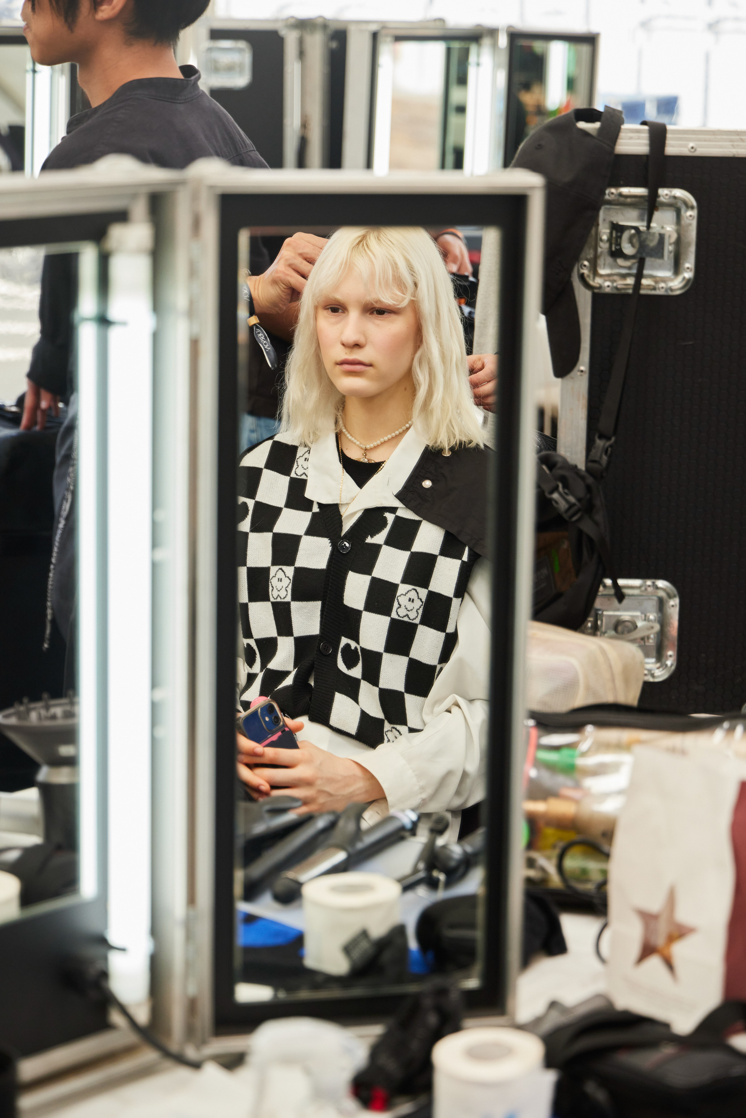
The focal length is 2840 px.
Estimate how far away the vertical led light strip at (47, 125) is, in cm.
784.4
